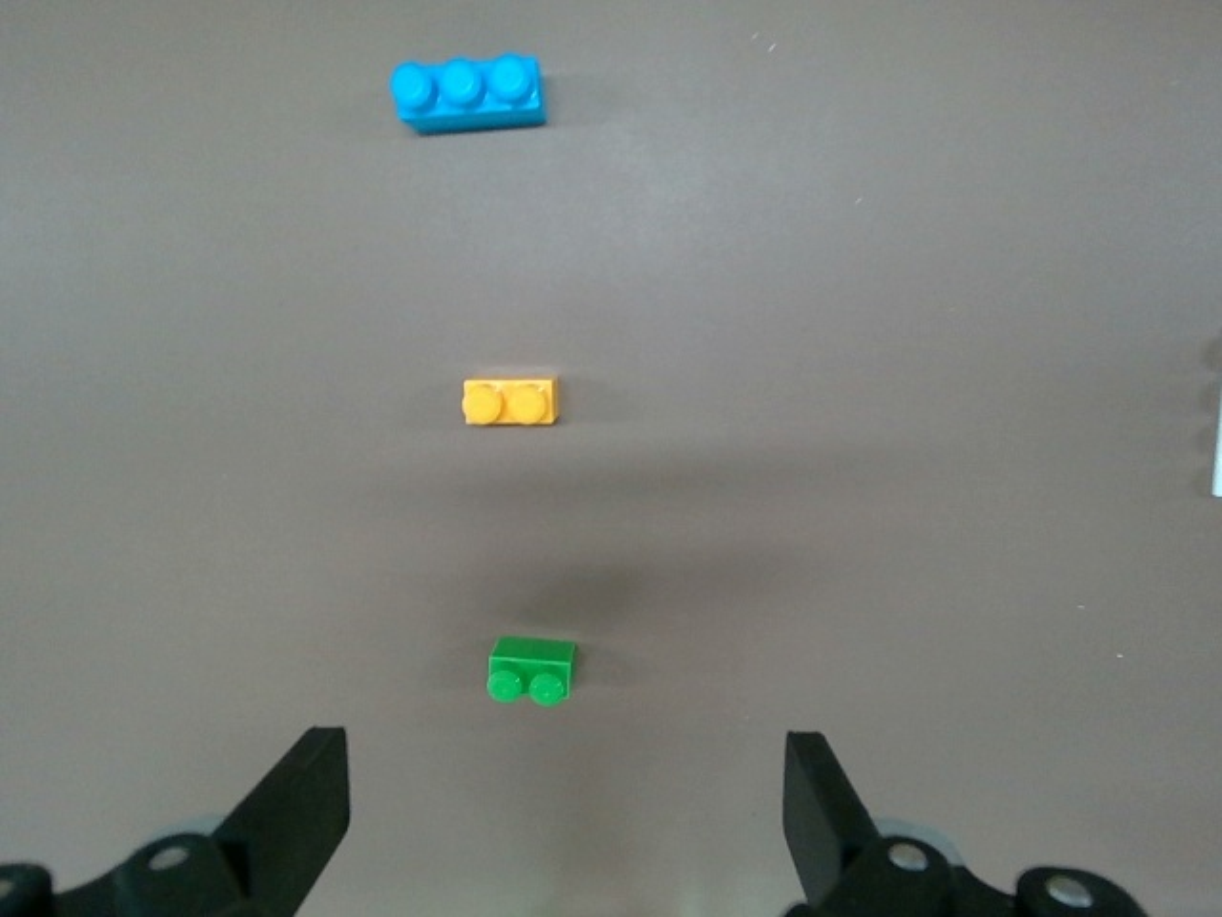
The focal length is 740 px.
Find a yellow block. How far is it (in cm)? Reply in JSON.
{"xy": [493, 402], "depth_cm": 51.3}
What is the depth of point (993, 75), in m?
0.50
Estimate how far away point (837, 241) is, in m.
0.53
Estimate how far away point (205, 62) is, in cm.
51.4
